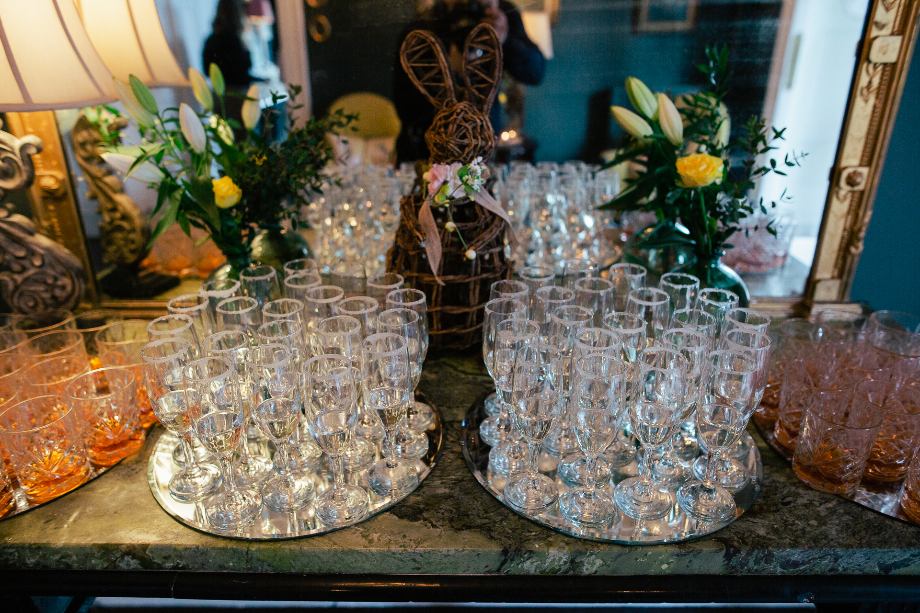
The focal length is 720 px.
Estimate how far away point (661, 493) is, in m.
0.77
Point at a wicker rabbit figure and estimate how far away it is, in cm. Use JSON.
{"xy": [469, 217], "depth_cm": 99.5}
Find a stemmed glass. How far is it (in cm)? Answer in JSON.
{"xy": [335, 432], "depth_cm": 73.1}
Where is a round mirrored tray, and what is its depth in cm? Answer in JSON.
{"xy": [620, 520], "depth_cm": 74.1}
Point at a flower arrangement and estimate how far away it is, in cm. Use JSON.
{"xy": [222, 162], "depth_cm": 101.6}
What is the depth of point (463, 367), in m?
1.02
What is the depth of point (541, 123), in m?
1.20
